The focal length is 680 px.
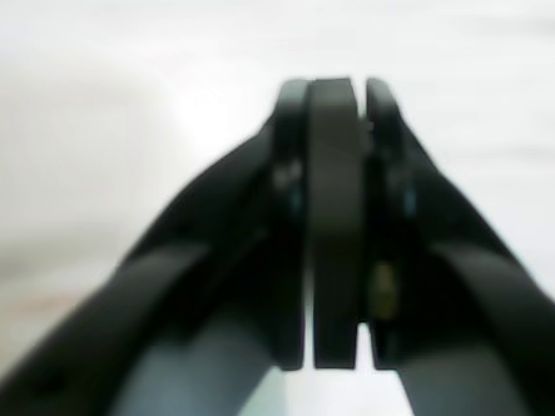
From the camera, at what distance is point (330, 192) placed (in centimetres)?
9.4

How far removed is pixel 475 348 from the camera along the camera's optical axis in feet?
0.23

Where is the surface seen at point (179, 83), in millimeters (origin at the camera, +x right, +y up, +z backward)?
(-21, 28, -151)

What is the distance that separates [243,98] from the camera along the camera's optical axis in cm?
15.4

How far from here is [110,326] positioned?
70 mm

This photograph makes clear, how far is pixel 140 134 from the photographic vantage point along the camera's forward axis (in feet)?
0.48

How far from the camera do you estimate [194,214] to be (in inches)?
3.41

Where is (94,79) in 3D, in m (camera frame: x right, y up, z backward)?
(-0.038, 0.028, -0.146)

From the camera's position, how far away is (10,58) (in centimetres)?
14.2

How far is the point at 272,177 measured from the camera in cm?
9.3

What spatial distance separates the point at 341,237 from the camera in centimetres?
9.2

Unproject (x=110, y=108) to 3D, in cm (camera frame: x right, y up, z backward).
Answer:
(-3.5, 2.1, -14.6)
